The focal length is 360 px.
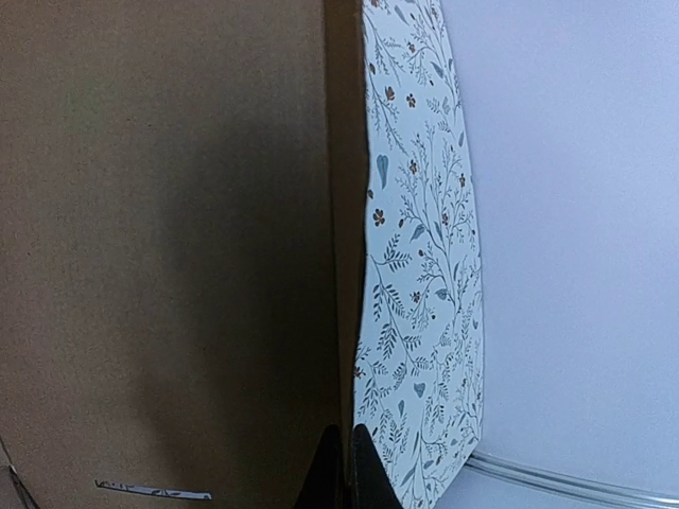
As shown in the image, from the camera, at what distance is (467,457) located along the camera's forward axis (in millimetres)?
571

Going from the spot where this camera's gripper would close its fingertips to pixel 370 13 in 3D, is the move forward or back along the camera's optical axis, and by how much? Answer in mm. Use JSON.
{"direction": "forward", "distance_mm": 215}

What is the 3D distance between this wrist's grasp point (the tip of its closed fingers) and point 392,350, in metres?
0.270

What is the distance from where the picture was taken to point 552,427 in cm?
50.2

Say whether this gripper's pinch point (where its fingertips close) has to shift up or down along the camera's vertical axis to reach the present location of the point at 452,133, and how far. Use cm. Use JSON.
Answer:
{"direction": "up", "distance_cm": 20.8}

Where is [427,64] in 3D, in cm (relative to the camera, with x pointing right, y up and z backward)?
(10.4, 22.8, -38.8)

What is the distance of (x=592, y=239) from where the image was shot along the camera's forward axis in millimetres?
397

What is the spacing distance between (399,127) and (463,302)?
0.259 meters

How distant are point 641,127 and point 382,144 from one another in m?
0.326

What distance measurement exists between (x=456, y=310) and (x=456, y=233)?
102 mm

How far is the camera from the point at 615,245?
37.6 cm

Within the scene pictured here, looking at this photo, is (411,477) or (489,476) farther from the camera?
(489,476)

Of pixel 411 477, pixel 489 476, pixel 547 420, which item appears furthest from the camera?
pixel 489 476

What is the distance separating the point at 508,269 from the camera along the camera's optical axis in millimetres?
493

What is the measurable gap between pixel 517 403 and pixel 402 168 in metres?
0.464

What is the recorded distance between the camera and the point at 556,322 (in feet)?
1.514

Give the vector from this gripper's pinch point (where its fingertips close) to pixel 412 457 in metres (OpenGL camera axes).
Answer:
(0.090, -0.211, -0.317)

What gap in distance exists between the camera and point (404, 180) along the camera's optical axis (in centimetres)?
35.8

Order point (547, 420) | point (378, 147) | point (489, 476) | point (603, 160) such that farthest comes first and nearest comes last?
point (489, 476) → point (547, 420) → point (603, 160) → point (378, 147)

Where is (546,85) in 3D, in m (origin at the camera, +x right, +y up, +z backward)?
(0.262, 0.214, -0.377)

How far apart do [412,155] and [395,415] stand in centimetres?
28.1

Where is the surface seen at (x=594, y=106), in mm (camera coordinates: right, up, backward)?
(312, 180, -345)

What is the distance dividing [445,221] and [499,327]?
0.226 m

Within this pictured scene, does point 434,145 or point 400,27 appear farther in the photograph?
point 434,145

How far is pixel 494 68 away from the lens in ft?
1.357

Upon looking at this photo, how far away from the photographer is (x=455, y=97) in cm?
44.6

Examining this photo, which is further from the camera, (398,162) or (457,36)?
(457,36)
